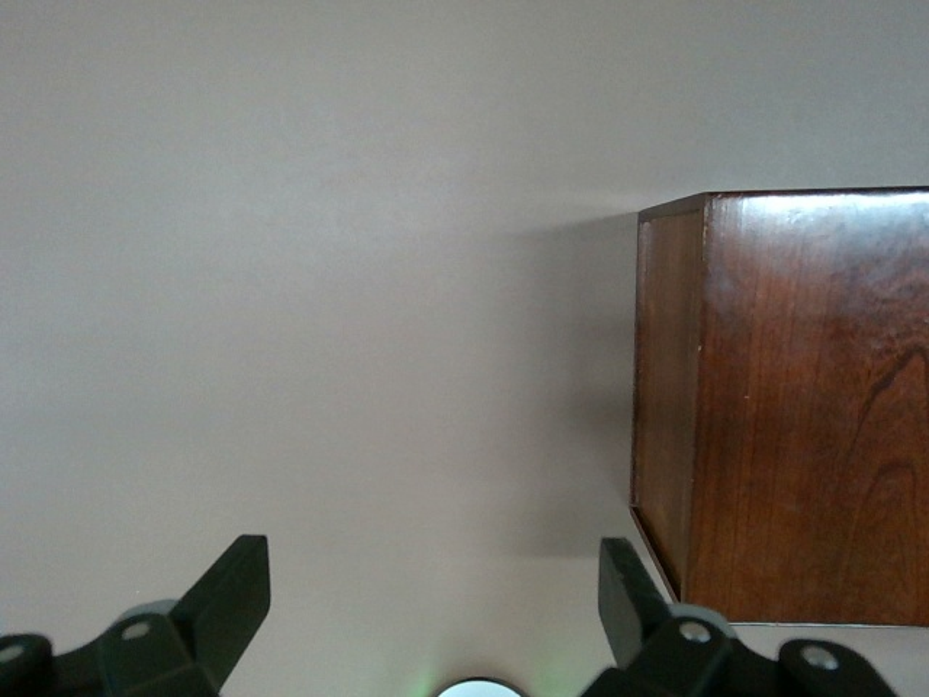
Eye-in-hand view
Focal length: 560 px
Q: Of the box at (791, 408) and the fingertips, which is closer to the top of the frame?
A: the box at (791, 408)
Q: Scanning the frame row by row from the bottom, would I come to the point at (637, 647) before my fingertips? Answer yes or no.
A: yes
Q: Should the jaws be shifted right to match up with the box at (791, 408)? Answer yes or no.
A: yes
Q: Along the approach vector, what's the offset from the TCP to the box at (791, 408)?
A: 0.26 metres
